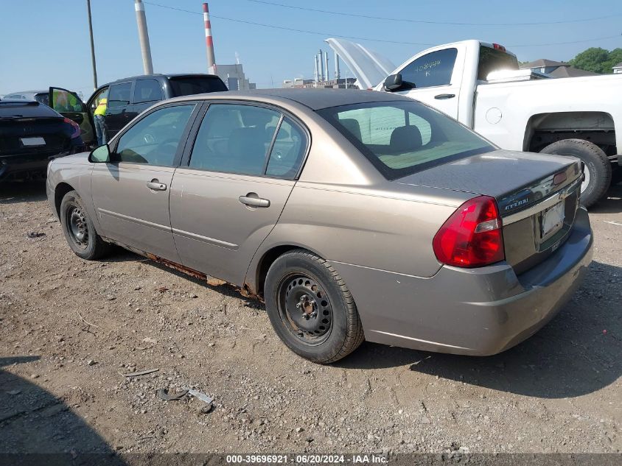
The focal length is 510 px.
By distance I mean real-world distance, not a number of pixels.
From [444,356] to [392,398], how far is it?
541mm

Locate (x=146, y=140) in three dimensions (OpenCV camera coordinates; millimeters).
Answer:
(-1354, -757, 4159)

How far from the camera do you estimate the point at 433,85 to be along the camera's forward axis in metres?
6.94

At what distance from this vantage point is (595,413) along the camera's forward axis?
8.34 ft

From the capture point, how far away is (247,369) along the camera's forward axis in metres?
3.09

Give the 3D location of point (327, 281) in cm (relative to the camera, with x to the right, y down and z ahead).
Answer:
(9, 27, 281)

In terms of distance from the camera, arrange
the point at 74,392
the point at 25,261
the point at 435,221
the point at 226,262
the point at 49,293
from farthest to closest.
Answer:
the point at 25,261, the point at 49,293, the point at 226,262, the point at 74,392, the point at 435,221

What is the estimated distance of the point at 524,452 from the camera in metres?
2.31

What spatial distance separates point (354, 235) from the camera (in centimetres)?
264

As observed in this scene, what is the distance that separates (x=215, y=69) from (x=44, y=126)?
17.2 metres

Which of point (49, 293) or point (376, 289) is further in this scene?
point (49, 293)

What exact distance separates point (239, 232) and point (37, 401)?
58.4 inches

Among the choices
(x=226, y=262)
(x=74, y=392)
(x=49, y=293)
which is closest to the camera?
(x=74, y=392)

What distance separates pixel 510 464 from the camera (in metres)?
2.23

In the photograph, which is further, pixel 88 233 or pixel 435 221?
pixel 88 233

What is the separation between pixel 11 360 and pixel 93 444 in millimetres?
1207

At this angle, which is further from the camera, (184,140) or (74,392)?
(184,140)

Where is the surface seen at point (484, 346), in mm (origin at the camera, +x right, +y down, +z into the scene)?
(837, 548, 2442)

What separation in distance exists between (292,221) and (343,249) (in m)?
0.38

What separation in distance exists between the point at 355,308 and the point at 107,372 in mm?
1593

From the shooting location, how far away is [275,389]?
288cm

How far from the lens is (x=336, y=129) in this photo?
296cm

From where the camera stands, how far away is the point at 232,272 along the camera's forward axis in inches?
134
